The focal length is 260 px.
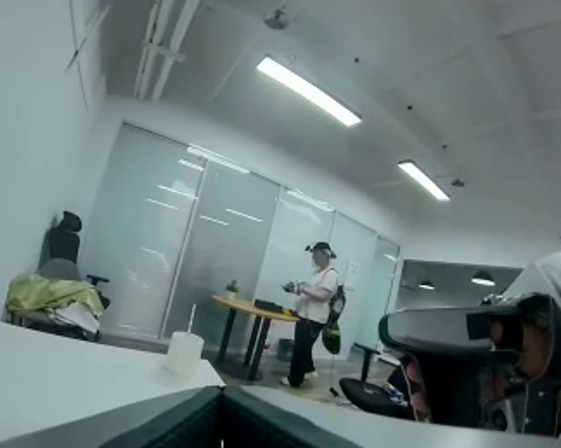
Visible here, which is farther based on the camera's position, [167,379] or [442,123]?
[442,123]

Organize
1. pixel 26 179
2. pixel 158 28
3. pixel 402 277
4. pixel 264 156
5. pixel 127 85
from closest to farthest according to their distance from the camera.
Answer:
pixel 26 179 < pixel 158 28 < pixel 127 85 < pixel 264 156 < pixel 402 277

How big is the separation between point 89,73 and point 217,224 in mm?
1914

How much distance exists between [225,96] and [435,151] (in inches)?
120.72

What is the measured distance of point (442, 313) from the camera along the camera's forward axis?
0.578 feet

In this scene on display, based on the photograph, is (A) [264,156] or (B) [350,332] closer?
(A) [264,156]

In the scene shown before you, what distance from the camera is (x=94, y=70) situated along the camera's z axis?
62.67 inches

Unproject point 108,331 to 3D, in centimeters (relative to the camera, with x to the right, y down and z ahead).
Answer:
(-167.3, 105.1, 206.1)

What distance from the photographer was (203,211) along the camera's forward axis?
278.2 centimetres

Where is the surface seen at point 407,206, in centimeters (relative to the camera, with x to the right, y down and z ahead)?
(250.5, -37.3, 516.8)

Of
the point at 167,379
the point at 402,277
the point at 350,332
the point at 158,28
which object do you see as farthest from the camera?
the point at 402,277

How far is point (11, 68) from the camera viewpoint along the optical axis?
0.595 m

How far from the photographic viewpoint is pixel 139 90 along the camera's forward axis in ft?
7.642

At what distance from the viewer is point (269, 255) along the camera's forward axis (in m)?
3.241

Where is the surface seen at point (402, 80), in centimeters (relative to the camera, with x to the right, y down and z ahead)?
(146.5, -167.3, 292.3)

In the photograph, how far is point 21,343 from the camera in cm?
35.0

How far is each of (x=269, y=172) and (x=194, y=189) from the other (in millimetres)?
1003

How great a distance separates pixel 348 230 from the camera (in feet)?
13.466

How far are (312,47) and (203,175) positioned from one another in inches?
69.89

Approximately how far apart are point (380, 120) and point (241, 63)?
1829mm

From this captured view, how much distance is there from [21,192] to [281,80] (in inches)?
84.10

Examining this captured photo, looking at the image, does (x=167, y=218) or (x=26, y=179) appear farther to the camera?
(x=167, y=218)

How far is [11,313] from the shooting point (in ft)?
3.199
